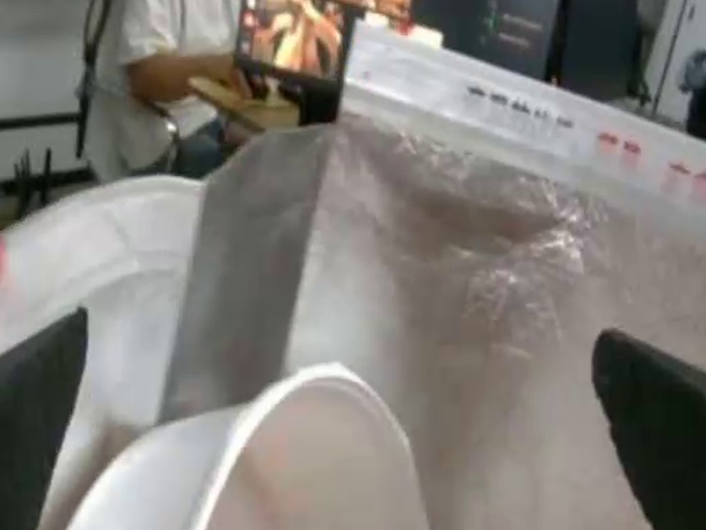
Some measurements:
Q: At what distance from the camera does the foil at (518,311) appear in millimeters? Use a full sentence.
A: The foil at (518,311) has a depth from the camera of 305 millimeters.
Q: In this picture, how far from the camera is the spot at pixel (535,225) in millimeters? Use a full sentence.
A: From the lens, the spot at pixel (535,225) is about 315 millimeters away.
Q: i need the depth for the spot at pixel (618,189)
Use millimeters. Use a full sentence.
A: Relative to the camera, the spot at pixel (618,189) sits at a depth of 310 millimeters.
Q: How far does the camera sit from the spot at pixel (537,0) in millimeters? Use a full sentence.
A: The spot at pixel (537,0) appears at a camera distance of 1325 millimeters.
